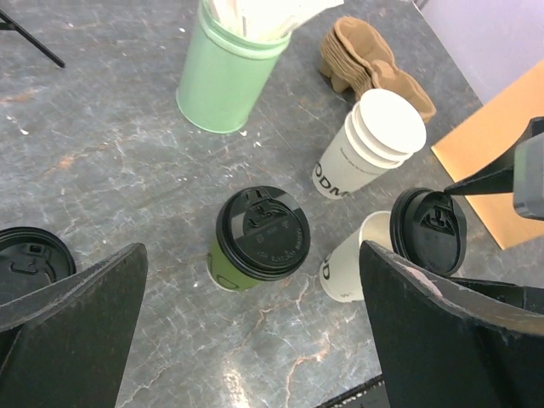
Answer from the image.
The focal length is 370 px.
Question: Estimate the distance from the camera to the held lid near (427, 229).
Answer: 33.5 cm.

Question: how far is the spot at (167, 293) from the spot at (413, 289) in real life
Answer: 32.8 cm.

Question: Give the range difference of the spot at (306, 86) relative to the spot at (21, 24).
Answer: 16.2 cm.

Question: Which is the far one, the spot at (413, 289) or the spare black lid near (14, 270)?
Answer: The spare black lid near (14, 270).

Question: Say the depth of the spot at (403, 335).
Answer: 10.7 cm.

Question: I'd like to know how much farther the spot at (212, 178) is than the spot at (167, 293) from where the camera is.
Answer: 8.5 cm.

Question: Quick one: depth of the spot at (150, 268)?
Answer: 38.8 cm.

Question: In the actual world, the spare black lid near (14, 270) is how far from the spot at (21, 24)?
Answer: 34.0 cm.

